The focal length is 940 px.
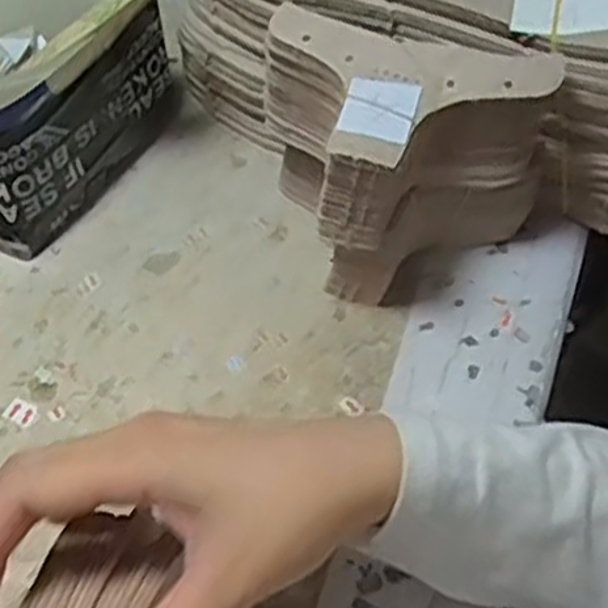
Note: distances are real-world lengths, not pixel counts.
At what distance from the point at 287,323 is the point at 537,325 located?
0.115 metres

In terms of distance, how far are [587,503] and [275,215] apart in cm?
22.6

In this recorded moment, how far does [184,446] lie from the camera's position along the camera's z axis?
0.957 feet

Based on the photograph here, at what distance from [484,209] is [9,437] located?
0.794ft

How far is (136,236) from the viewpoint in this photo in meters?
0.484

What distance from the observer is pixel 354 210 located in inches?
15.36

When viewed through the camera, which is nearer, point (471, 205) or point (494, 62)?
point (494, 62)

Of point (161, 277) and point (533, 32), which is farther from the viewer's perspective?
point (161, 277)

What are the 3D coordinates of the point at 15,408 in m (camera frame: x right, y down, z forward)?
(-0.131, 0.048, 0.423)

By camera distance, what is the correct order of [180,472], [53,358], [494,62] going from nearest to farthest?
[180,472]
[494,62]
[53,358]

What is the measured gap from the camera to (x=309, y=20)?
1.349 feet

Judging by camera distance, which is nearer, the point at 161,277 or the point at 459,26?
the point at 459,26

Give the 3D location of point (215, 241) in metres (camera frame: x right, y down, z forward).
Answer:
(-0.045, -0.032, 0.481)

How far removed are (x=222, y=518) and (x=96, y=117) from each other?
25.1cm

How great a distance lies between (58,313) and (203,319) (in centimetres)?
7.2

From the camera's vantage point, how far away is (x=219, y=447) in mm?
292

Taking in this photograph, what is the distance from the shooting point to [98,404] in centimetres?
42.4

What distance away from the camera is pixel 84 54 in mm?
428

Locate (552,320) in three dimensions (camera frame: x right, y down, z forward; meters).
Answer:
(0.114, 0.007, 0.445)

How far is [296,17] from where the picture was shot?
0.411 meters

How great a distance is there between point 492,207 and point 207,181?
15.6cm

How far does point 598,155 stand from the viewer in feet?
1.438

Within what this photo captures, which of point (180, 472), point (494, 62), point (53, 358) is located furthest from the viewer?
point (53, 358)
